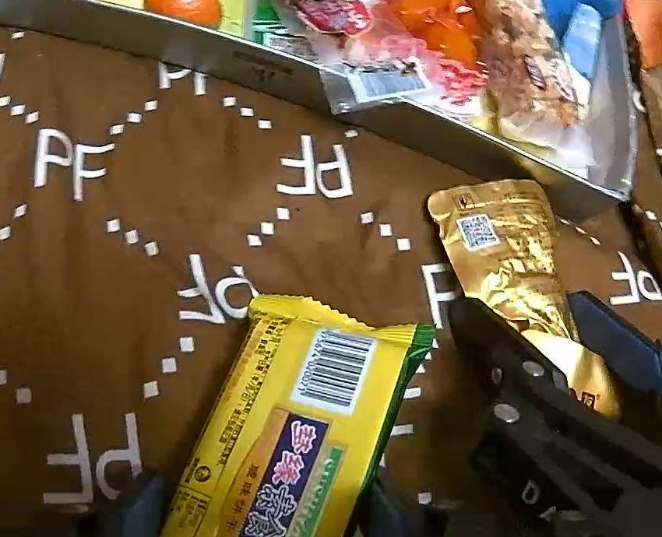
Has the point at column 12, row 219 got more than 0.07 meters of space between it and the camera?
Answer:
yes
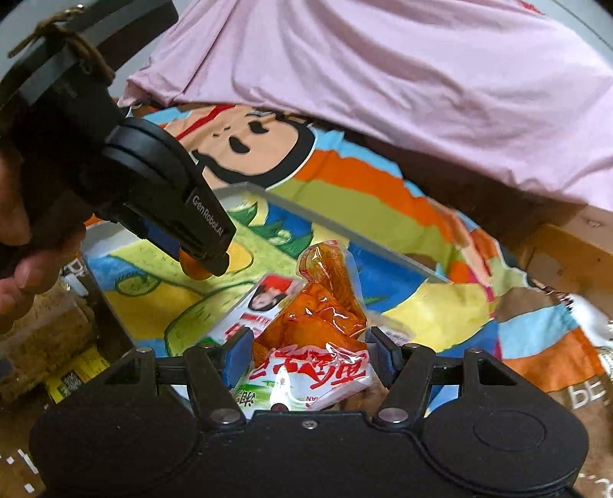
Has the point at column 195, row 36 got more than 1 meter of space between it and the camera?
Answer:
no
